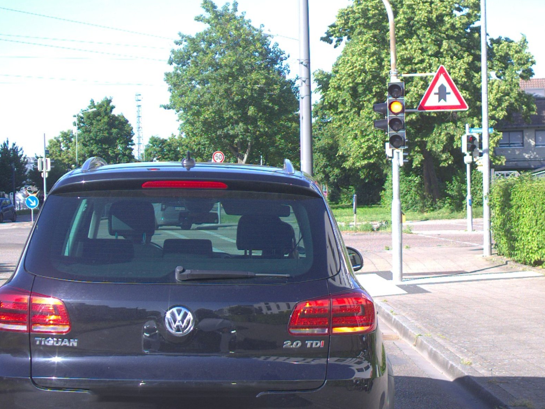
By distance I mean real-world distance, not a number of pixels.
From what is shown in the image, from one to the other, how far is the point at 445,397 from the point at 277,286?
15.5ft

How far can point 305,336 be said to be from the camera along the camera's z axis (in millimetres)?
4726

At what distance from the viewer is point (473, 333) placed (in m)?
12.2

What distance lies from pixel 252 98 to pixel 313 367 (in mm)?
62585

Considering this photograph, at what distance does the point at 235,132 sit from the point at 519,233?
47818mm

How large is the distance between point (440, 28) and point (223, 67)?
20.3 metres

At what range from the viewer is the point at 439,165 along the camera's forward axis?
170 feet

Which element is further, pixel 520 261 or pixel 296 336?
pixel 520 261

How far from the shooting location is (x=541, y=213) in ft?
66.4

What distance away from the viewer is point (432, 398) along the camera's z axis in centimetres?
914

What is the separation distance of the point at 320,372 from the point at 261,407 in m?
0.27

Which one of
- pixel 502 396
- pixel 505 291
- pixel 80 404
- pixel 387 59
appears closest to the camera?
pixel 80 404

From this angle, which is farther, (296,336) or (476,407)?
(476,407)

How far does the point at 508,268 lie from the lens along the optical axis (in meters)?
21.3

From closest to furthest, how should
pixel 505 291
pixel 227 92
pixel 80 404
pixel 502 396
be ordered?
1. pixel 80 404
2. pixel 502 396
3. pixel 505 291
4. pixel 227 92

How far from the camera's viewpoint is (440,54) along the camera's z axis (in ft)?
162

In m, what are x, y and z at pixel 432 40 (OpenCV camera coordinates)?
(6.73, -6.87, 50.30)

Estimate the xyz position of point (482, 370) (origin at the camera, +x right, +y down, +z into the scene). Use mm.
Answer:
(1708, 1335, 9713)

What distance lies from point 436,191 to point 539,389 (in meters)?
43.5

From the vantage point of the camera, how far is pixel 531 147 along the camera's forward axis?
71.2m

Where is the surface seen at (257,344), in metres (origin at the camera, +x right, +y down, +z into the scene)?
(-0.06, 0.55, 4.70)

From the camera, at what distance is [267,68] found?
2614 inches

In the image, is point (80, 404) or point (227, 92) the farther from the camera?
point (227, 92)
